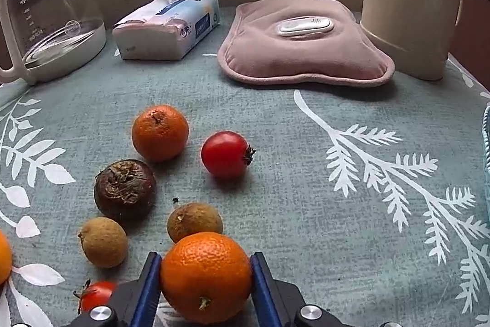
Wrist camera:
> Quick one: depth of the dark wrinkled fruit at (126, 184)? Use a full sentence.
From the lens, the dark wrinkled fruit at (126, 184) is about 16.0 cm away.
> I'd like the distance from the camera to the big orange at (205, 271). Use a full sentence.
The camera sees the big orange at (205, 271) at a depth of 10.3 cm.
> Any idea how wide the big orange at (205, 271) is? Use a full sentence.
The width of the big orange at (205, 271) is 3.7 cm.
